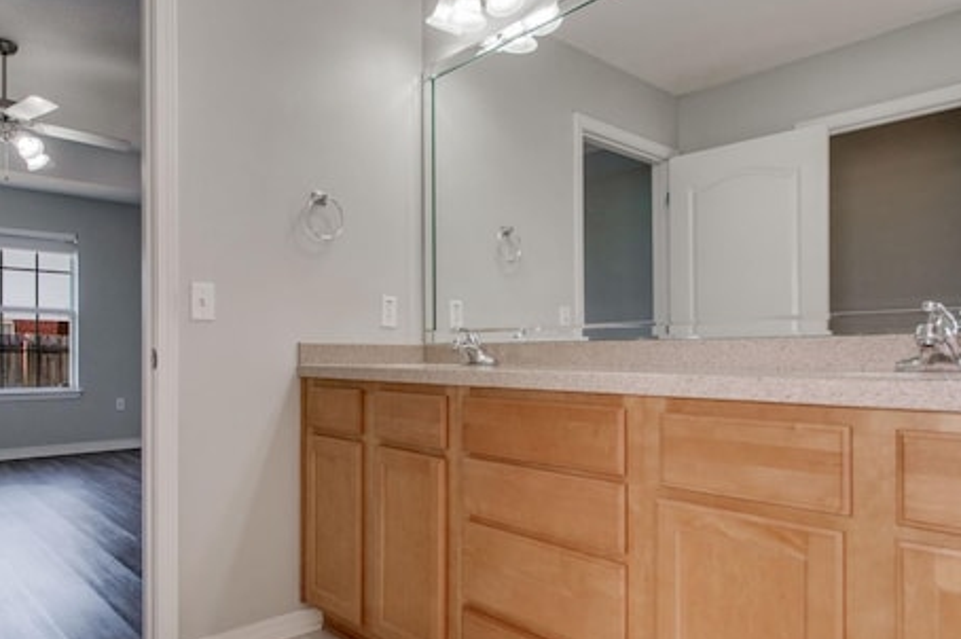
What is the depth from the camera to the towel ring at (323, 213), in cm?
234.2
